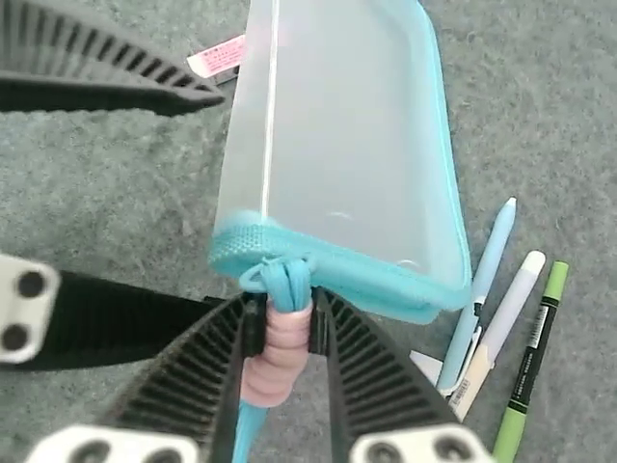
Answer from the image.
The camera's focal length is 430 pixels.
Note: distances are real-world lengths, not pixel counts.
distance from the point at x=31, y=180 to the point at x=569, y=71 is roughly 359 millimeters
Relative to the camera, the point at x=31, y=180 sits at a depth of 256 millimeters.
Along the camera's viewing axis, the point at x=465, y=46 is 299 millimeters out.
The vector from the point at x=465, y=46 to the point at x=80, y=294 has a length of 289 millimeters.
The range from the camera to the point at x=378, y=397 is 89 millimeters.
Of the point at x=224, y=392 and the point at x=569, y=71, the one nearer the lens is the point at x=224, y=392.
